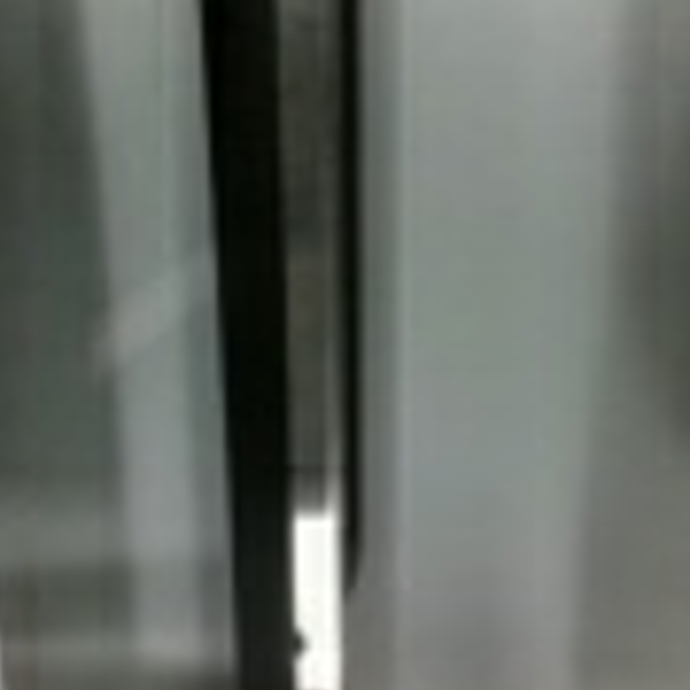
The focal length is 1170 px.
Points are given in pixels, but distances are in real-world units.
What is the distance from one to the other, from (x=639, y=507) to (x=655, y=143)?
0.113m

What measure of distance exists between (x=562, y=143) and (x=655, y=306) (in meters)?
0.055

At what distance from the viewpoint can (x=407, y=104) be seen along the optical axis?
1.007ft

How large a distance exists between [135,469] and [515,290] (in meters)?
0.119

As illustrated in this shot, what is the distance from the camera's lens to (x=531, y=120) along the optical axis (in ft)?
1.008

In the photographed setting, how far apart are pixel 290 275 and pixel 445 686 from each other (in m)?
0.169

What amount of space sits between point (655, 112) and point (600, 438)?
3.85 inches

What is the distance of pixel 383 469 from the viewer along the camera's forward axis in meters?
0.355

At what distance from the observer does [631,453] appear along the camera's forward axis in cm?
34.6

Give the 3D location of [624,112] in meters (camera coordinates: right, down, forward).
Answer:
(0.073, -0.061, 0.305)

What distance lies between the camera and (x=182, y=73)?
30.2 cm

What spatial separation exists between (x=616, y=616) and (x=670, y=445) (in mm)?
61

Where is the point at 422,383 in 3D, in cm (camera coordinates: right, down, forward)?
(2.3, 1.1, 34.2)

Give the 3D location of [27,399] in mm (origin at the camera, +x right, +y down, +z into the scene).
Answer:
(-88, 15, 335)

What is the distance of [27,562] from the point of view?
351 mm

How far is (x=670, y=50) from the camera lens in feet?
0.978

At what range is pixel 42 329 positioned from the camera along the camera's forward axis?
1.077ft

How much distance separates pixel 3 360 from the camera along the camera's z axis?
1.091 feet
